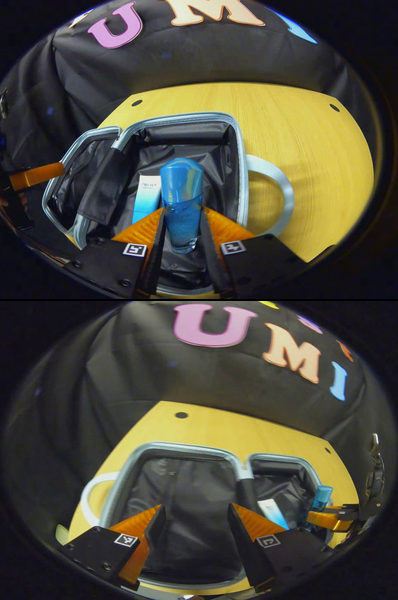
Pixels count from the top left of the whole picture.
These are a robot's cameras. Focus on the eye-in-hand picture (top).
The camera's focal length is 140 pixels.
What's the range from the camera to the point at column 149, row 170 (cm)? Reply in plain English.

24.8 cm from the camera.

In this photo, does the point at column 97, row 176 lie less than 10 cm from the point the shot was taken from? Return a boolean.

False

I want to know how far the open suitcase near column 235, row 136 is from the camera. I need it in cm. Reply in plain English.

Around 20.3 cm.

